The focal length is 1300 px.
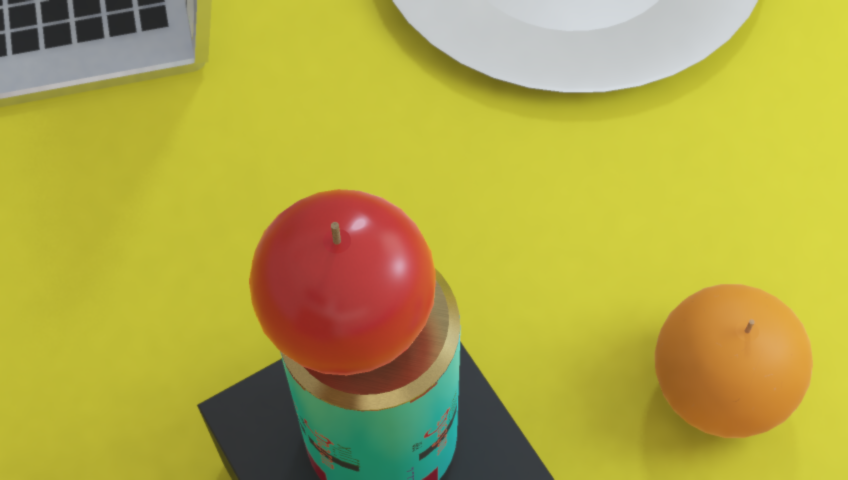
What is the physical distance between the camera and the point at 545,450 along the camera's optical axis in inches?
25.85

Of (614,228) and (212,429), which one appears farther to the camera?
(614,228)

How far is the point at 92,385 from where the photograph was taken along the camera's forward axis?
67.6cm

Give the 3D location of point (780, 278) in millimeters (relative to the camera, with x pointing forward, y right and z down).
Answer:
(701, 192, 21)

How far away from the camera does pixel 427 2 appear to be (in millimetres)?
777

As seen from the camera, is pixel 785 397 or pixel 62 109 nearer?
pixel 785 397

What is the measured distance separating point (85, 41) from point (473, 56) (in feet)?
0.75

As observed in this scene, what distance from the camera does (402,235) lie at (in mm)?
423

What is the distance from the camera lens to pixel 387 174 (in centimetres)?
73.5

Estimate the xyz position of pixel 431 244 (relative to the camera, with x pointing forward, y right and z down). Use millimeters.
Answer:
(713, 4, 2)

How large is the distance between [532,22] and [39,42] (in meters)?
0.29

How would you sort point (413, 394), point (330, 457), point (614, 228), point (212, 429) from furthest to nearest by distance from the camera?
point (614, 228), point (212, 429), point (330, 457), point (413, 394)

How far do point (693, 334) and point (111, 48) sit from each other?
1.240 ft

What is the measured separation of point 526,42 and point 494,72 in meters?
0.03

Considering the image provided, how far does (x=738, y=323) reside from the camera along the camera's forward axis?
2.009 ft

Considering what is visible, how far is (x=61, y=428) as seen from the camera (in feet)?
2.18

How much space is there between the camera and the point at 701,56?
75.3 cm

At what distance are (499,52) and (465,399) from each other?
0.837 feet

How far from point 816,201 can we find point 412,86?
238 millimetres

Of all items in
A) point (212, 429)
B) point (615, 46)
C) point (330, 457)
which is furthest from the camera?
point (615, 46)

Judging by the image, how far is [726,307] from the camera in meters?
0.62

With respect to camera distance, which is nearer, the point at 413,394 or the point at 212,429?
the point at 413,394

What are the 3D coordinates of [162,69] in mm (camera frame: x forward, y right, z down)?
(760, -152, -99)
